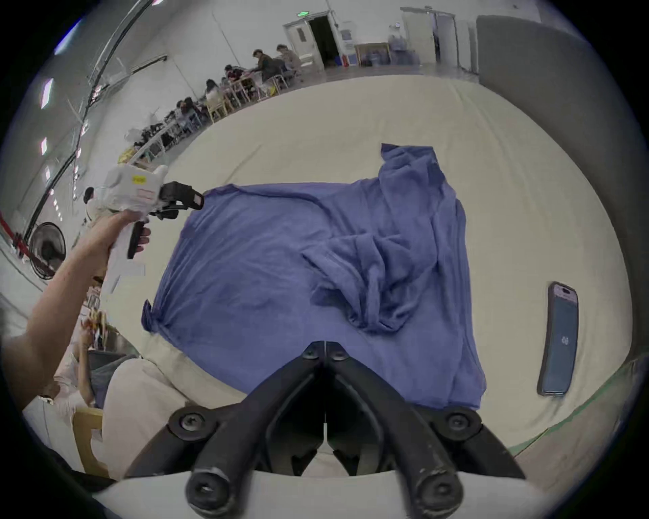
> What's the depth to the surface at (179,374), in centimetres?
22.7
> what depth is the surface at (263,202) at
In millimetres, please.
343
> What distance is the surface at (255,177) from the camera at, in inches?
16.0
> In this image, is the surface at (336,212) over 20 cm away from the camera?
Yes
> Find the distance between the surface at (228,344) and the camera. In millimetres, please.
236
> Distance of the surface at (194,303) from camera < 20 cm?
No
